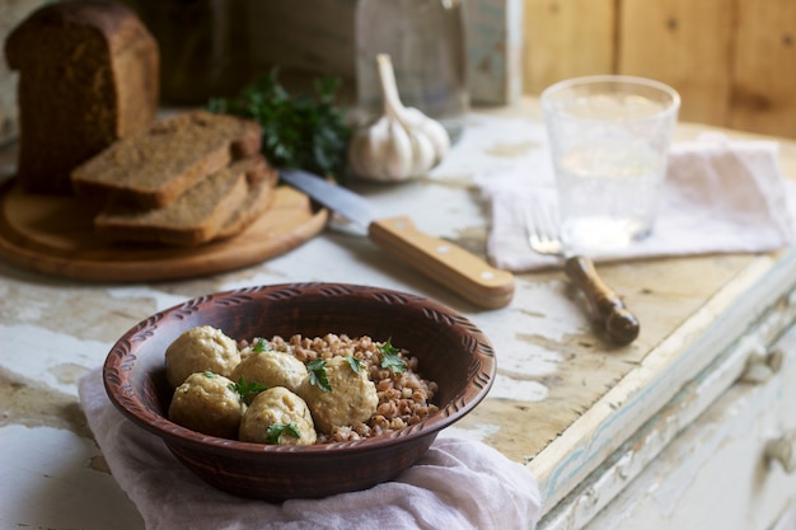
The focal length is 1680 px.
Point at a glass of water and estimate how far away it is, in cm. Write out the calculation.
Pixel: (608, 156)
Opposite edges: (602, 252), (614, 75)
Span in pixels = √((614 - 602)² + (252 - 75)²) = 177 px
True span ≈ 11.0 cm
Depth = focal length · true span / span in pixels = 1680 · 11.0 / 177 = 104.4 cm
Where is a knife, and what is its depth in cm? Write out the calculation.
Pixel: (412, 243)
Opposite edges: (280, 169), (509, 299)
Span in pixels = √((509 - 280)² + (299 - 169)²) = 263 px
True span ≈ 16.1 cm
Depth = focal length · true span / span in pixels = 1680 · 16.1 / 263 = 102.8 cm
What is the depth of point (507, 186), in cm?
114.5
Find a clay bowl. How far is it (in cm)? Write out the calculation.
Pixel: (309, 318)
Opposite edges: (111, 398), (492, 367)
Span in pixels = √((492 - 111)² + (398 - 367)²) = 382 px
True span ≈ 18.7 cm
Depth = focal length · true span / span in pixels = 1680 · 18.7 / 382 = 82.2 cm
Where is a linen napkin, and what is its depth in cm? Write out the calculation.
Pixel: (687, 215)
Opposite edges: (491, 215), (794, 195)
Span in pixels = √((794 - 491)² + (215 - 195)²) = 304 px
True span ≈ 19.9 cm
Depth = focal length · true span / span in pixels = 1680 · 19.9 / 304 = 110.0 cm
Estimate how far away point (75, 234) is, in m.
1.09
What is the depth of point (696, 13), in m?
1.41
